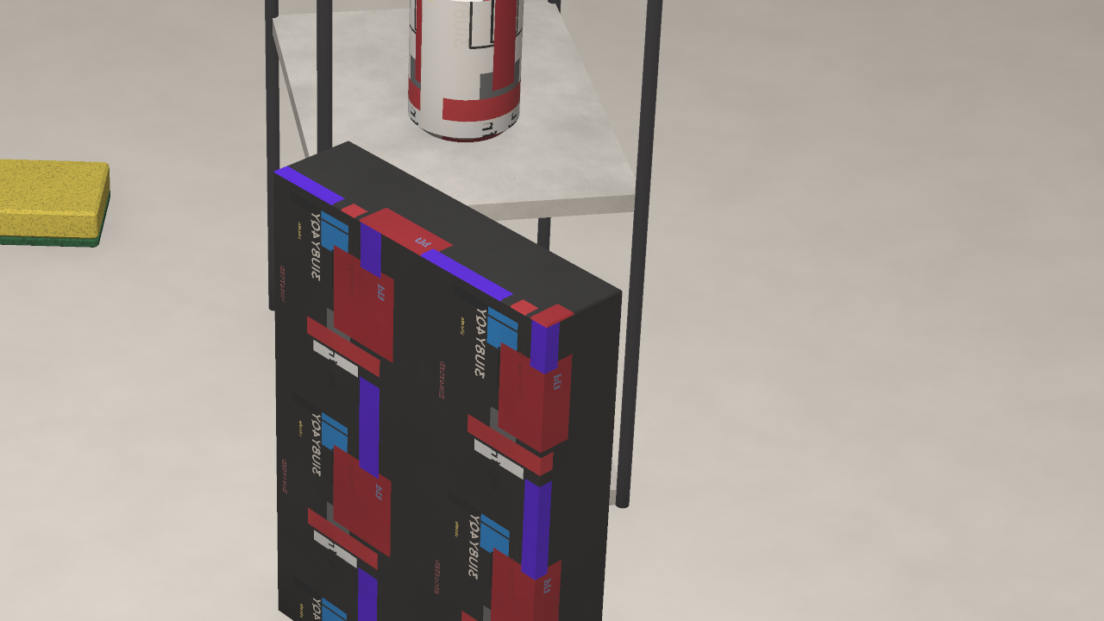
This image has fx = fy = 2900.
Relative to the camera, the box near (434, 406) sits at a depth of 5 feet.
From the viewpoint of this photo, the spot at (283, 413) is 5 feet away.
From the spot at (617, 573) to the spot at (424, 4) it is 1 foot.
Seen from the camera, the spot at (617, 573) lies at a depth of 5 feet.
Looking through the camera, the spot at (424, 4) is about 5 feet away.
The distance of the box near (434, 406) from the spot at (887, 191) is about 2 feet.
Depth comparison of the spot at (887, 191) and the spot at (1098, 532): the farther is the spot at (887, 191).
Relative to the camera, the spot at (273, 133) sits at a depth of 6 feet.
